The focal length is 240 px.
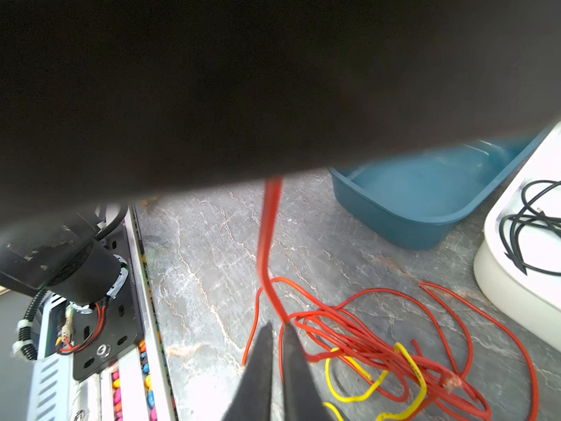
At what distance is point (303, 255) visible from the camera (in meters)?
0.289

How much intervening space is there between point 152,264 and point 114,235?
0.302 feet

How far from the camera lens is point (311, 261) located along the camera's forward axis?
0.282 m

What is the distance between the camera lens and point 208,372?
231 millimetres

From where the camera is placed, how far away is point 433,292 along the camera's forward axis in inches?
9.32

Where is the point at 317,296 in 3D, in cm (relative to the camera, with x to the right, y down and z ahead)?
(4.0, 8.6, 25.5)

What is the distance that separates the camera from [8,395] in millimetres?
251

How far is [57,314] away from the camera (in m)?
0.304

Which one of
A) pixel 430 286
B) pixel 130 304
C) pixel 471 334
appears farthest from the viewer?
pixel 130 304

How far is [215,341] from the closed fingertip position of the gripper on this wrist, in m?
0.183

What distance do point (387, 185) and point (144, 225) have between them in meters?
0.374

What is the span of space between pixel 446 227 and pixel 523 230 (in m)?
0.109

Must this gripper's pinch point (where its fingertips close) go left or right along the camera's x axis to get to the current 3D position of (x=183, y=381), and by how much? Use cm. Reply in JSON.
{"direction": "left", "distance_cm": 9.1}

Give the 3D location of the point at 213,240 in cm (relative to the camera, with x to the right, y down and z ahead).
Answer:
(-9.5, 3.8, 33.1)

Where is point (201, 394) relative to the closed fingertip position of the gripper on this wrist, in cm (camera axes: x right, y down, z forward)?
(-7.0, 11.1, 12.5)

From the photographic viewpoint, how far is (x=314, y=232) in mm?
307

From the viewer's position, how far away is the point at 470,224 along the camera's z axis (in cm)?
27.3

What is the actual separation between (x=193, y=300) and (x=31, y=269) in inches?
5.77

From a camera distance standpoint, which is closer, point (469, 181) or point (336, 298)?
point (336, 298)

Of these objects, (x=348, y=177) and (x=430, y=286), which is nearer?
(x=430, y=286)

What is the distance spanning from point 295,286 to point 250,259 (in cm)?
6.9

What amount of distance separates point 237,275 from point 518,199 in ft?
1.068

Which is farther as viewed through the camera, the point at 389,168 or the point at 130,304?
the point at 389,168

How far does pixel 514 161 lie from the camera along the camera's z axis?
23.0 cm

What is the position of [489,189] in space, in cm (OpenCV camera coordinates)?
(19.0, -1.8, 21.6)

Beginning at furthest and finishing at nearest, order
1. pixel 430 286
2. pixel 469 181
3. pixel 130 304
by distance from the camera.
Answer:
pixel 469 181
pixel 130 304
pixel 430 286

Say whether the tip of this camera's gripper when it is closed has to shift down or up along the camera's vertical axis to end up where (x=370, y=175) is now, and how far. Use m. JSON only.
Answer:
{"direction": "up", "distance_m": 0.096}
